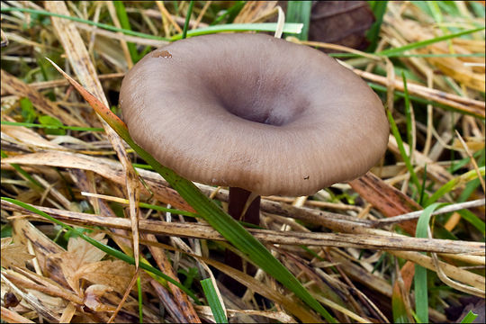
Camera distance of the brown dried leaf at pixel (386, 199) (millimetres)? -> Approximately 173 mm.
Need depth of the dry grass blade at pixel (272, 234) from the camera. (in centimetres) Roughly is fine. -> It's 15 cm away.
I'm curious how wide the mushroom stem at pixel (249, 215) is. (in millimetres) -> It measures about 7 mm.
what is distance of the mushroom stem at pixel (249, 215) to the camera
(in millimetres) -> Looks like 155 mm.
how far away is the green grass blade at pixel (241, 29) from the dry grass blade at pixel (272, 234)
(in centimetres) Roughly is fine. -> Straight line: 5 cm.
